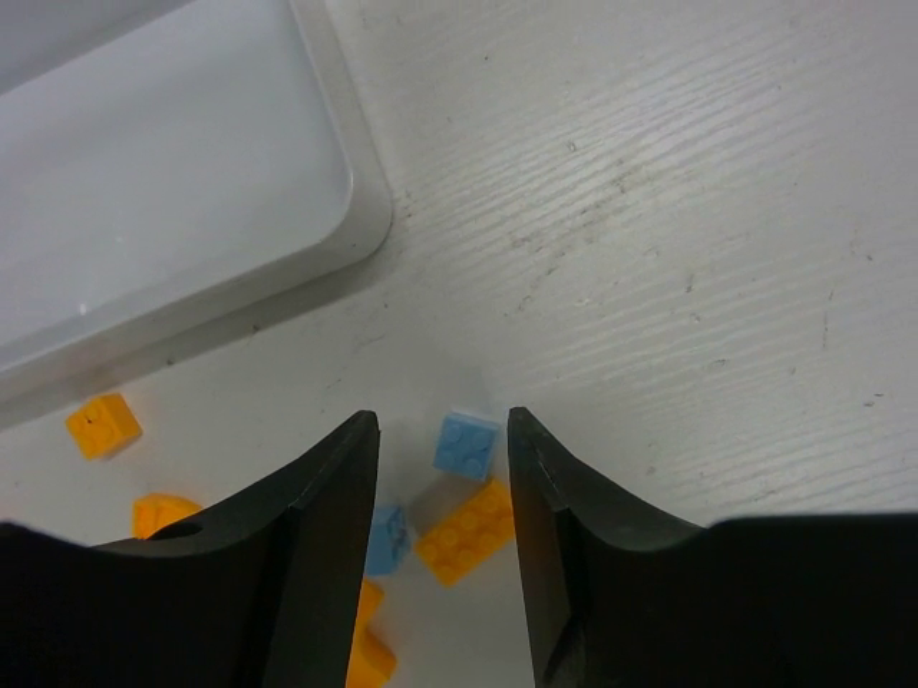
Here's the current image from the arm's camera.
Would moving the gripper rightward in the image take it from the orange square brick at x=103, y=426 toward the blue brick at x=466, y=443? yes
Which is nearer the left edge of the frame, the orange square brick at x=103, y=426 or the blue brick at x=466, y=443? the orange square brick
